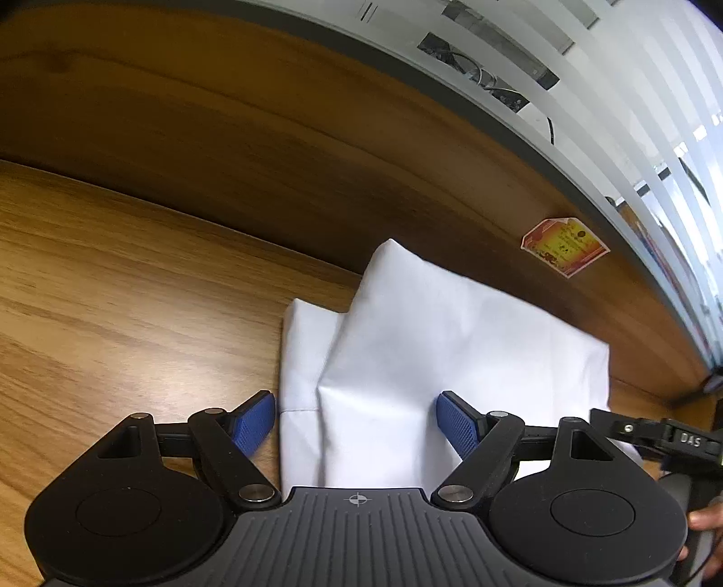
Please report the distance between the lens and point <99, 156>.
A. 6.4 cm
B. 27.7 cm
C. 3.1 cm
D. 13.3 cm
D
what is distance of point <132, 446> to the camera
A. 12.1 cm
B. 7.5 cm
B
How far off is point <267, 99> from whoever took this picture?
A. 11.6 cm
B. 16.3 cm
A
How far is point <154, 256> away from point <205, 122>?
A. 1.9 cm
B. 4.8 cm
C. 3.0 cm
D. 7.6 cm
D
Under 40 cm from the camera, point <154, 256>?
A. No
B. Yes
B
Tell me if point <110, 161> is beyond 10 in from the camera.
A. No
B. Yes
A
